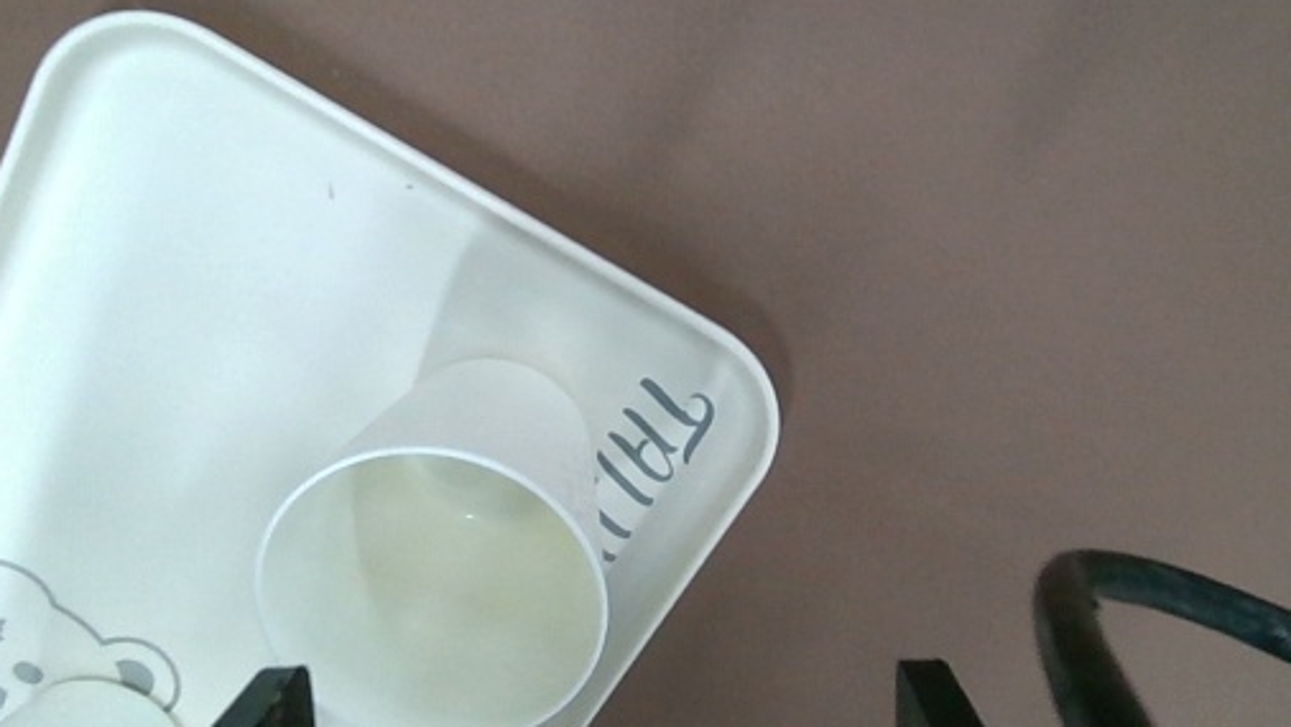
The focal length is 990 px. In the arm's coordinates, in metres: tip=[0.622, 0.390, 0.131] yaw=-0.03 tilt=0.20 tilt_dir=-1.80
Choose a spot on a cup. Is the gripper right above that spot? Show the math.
Cup: pixel (427, 570)
Spot straight below the gripper: (643, 389)
Offset right in the image ≈ -0.059 m
Offset up in the image ≈ -0.041 m
Image right, in the arm's axes = (cos(yaw), sin(yaw)) = (cos(-0.03), sin(-0.03)) = (1.000, -0.030)
Image up, in the arm's axes = (-sin(yaw), cos(yaw)) = (0.030, 1.000)
Move = offset right · image right + offset up · image up = -0.059 · (1.000, -0.030) + (-0.041) · (0.030, 1.000) = (-0.060, -0.039) m
Goal = tip + move = (0.622, 0.390) + (-0.060, -0.039) = (0.562, 0.351) m
Length of the move = √((-0.060)² + (-0.039)²) = 0.072 m
Lined up (within 0.02 m)? 0.072 ≥ 0.02, so no
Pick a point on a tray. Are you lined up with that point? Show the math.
Tray: pixel (213, 269)
Spot straight below the gripper: (643, 389)
Offset right in the image ≈ -0.121 m
Offset up in the image ≈ 0.037 m
Image right, in the arm's axes = (cos(yaw), sin(yaw)) = (cos(-0.03), sin(-0.03)) = (1.000, -0.030)
Image up, in the arm's axes = (-sin(yaw), cos(yaw)) = (0.030, 1.000)
Move = offset right · image right + offset up · image up = -0.121 · (1.000, -0.030) + 0.037 · (0.030, 1.000) = (-0.120, 0.041) m
Goal = tip + move = (0.622, 0.390) + (-0.120, 0.041) = (0.502, 0.431) m
Length of the move = √((-0.120)² + 0.041²) = 0.127 m
Lined up (within 0.02 m)? 0.127 ≥ 0.02, so no
